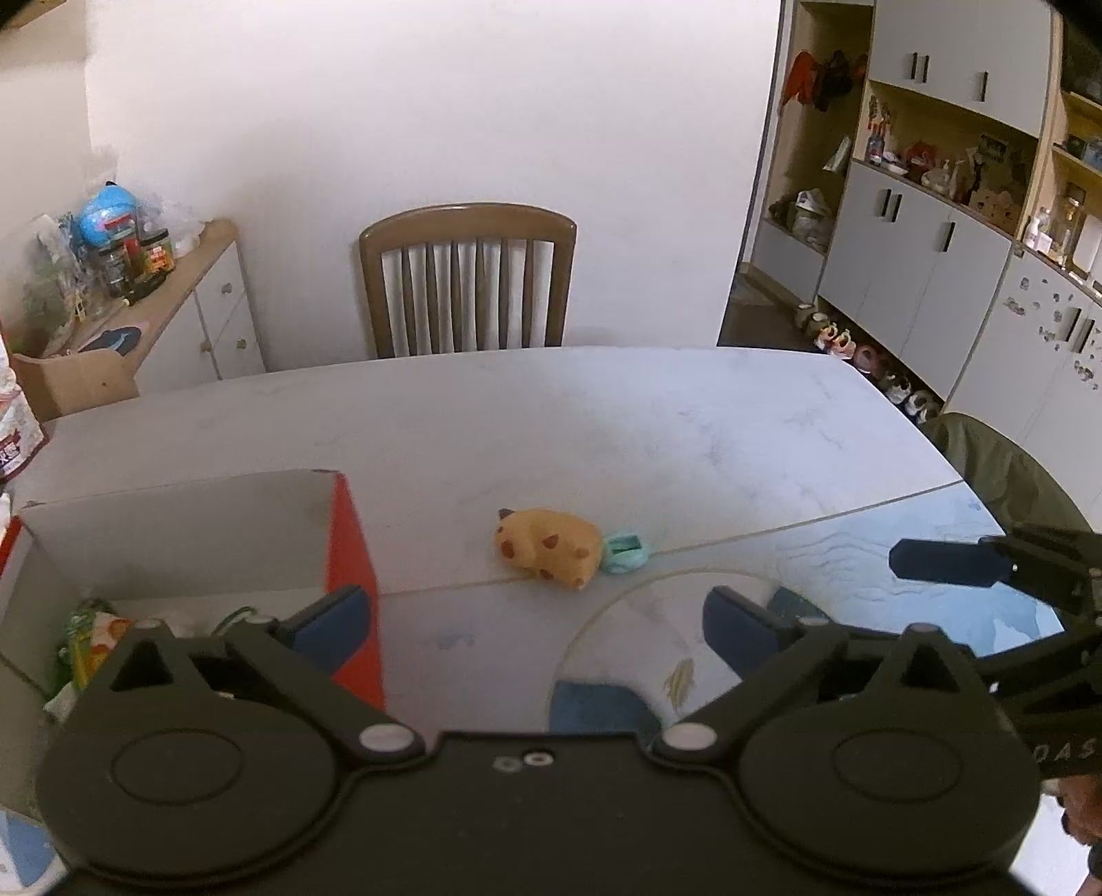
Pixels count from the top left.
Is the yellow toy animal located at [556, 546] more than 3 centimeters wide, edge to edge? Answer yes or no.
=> Yes
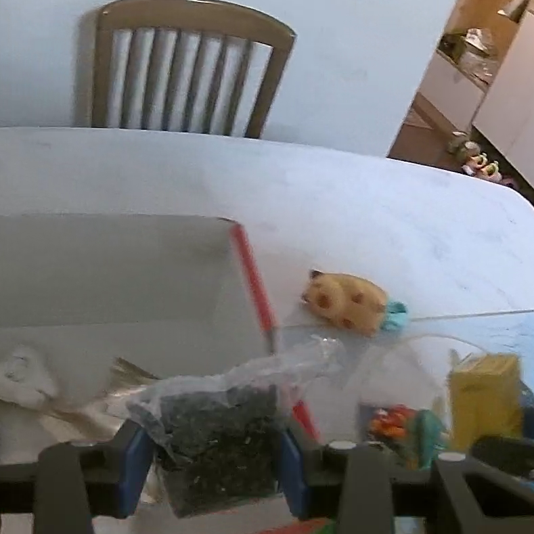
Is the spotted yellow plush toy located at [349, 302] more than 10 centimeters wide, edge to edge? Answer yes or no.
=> No
